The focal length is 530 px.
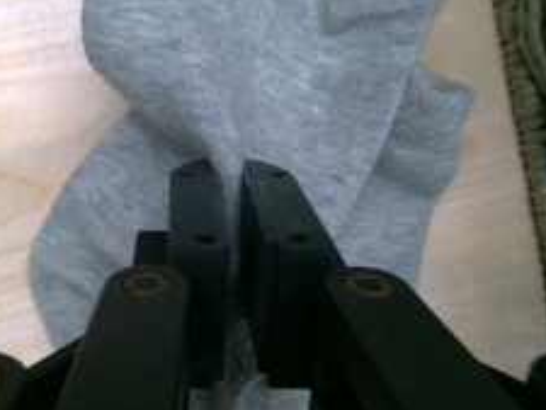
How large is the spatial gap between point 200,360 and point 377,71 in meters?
0.075

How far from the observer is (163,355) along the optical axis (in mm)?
61

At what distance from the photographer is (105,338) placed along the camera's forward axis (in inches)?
2.45

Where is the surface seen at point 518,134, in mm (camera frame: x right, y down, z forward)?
(62, -18, 146)

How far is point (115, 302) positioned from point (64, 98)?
7.7 centimetres

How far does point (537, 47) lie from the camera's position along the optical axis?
13.1 centimetres

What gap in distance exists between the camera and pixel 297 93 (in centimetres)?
12.2

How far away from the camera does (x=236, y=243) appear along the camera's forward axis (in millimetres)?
110

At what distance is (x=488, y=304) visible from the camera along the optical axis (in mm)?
146

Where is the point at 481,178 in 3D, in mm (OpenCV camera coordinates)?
(52, -7, 145)

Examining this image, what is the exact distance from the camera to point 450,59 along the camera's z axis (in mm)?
143

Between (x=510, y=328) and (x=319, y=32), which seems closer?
(x=319, y=32)

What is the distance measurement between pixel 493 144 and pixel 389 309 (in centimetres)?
8.7

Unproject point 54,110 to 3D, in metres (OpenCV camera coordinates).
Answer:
(-0.055, -0.024, 0.127)

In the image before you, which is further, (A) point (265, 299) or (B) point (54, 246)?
(B) point (54, 246)

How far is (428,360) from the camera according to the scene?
0.211 feet

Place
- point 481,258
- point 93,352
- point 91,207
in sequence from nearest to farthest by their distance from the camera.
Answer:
point 93,352, point 91,207, point 481,258

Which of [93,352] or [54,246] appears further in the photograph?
[54,246]

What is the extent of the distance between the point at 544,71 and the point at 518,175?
2.8 cm

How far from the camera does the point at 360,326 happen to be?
7.0 centimetres

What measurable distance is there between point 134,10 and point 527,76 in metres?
0.095

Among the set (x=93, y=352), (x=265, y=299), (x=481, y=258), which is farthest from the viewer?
(x=481, y=258)

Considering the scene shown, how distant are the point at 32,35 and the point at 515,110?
4.87 inches
